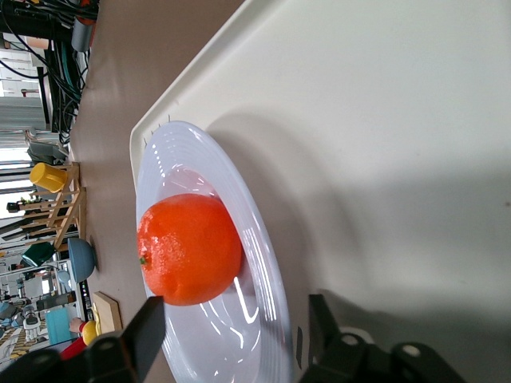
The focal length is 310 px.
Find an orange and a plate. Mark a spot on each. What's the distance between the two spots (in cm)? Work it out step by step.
Orange: pixel (188, 239), depth ≈ 17.6 cm
Plate: pixel (229, 338), depth ≈ 23.9 cm
Offset across the image ≈ 8.9 cm
Depth offset = 23.9 - 17.6 = 6.3 cm
Distance = √(offset across the image² + depth offset²) = √(8.9² + 6.3²) = 10.9 cm
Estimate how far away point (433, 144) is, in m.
0.106
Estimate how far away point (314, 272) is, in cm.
16.2
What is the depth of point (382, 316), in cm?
13.1
